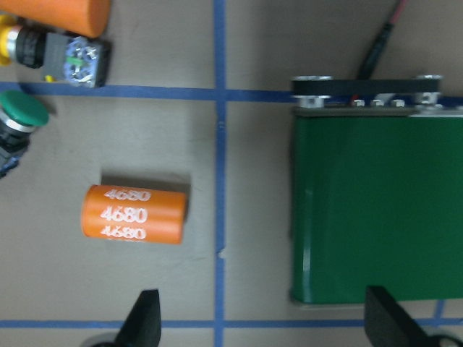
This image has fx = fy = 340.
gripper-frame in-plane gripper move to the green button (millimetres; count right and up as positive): -178, 97
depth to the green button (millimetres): 262
